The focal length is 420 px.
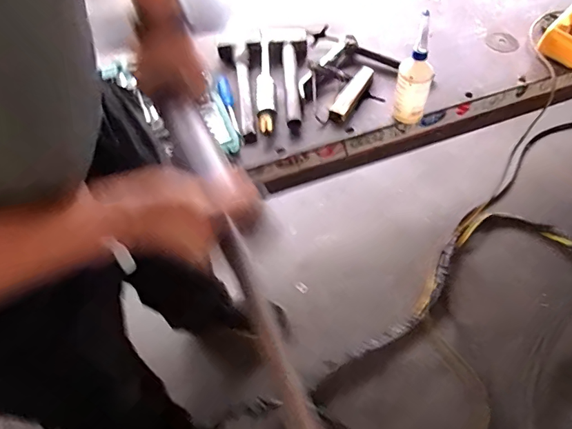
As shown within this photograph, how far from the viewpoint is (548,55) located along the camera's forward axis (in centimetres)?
105.0

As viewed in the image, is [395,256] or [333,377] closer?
[333,377]

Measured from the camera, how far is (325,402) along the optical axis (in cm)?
111.7

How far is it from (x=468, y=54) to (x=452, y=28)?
5.24 inches

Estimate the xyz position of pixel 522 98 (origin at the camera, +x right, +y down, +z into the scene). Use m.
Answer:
(0.644, -0.316, 1.071)

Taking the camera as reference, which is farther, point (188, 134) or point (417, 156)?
point (417, 156)

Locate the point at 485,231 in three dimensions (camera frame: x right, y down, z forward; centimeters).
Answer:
(72.1, 6.1, 144.9)

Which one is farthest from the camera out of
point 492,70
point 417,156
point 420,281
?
point 417,156

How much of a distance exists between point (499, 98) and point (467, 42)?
0.661 feet

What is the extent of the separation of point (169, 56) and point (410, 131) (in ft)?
2.251

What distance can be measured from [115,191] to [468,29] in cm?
113.6

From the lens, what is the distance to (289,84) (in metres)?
0.977

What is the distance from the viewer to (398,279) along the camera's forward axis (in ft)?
4.366

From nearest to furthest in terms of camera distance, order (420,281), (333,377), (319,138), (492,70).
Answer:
1. (319,138)
2. (492,70)
3. (333,377)
4. (420,281)

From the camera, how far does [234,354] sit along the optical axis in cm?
117.4

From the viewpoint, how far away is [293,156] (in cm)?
97.0

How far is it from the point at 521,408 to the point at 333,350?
0.510 metres

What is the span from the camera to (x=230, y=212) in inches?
17.38

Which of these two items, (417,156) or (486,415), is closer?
(486,415)

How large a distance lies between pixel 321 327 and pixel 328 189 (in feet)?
1.661

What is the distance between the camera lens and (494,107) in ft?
3.555

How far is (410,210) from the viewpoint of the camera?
1.469 meters

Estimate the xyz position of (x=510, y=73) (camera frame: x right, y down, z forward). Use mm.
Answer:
(585, -366, 1026)
